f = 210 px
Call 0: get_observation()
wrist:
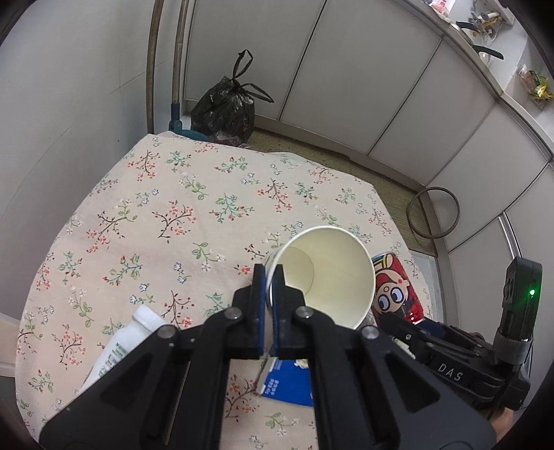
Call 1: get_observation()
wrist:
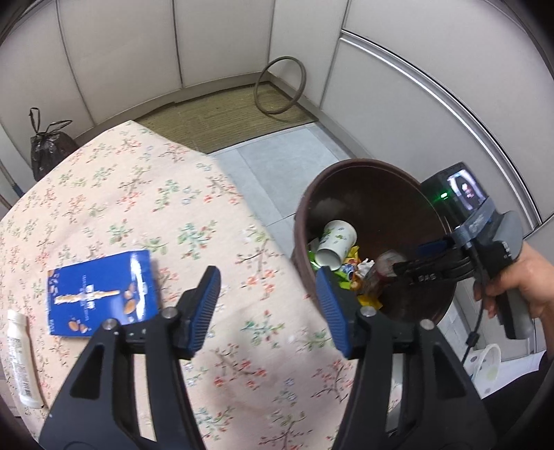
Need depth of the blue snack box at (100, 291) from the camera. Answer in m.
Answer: 0.168
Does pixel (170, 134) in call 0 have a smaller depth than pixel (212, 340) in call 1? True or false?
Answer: false
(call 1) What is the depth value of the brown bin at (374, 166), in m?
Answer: 0.288
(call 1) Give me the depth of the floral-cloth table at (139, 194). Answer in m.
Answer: 0.260
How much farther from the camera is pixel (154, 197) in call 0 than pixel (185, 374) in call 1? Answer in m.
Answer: 0.082
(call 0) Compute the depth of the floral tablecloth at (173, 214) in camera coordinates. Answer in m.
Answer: 0.242
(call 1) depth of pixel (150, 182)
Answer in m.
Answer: 0.272
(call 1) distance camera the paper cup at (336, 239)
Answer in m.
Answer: 0.371
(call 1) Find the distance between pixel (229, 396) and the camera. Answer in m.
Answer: 0.156
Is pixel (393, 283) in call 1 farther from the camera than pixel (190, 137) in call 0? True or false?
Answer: false
